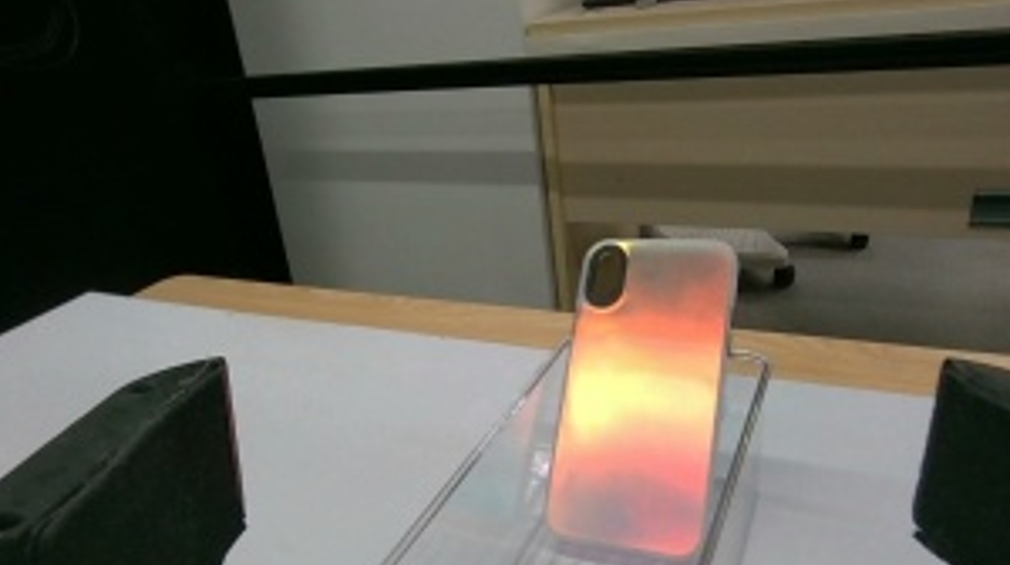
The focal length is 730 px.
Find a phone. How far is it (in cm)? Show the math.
Position in the image: (634, 452)
Edge pixels: (621, 548), (662, 241)
Size in pixels = sqrt((662 - 621)^2 + (548 - 241)^2) = 310 px
True size ≈ 14.2 cm
Distance from the camera = focal length * true size / size in pixels = 730 * 14.2 / 310 = 33.4 cm
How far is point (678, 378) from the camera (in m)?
0.327
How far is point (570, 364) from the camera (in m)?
0.347
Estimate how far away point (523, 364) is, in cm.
49.0
